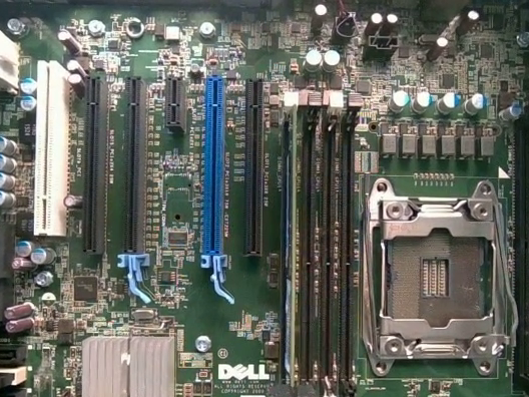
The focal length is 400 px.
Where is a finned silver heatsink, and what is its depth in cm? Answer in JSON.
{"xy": [128, 371], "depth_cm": 20.0}
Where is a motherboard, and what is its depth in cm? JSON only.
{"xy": [300, 194], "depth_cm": 20.8}
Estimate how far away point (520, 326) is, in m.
0.207
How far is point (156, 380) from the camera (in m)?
0.200
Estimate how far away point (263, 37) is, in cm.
21.1
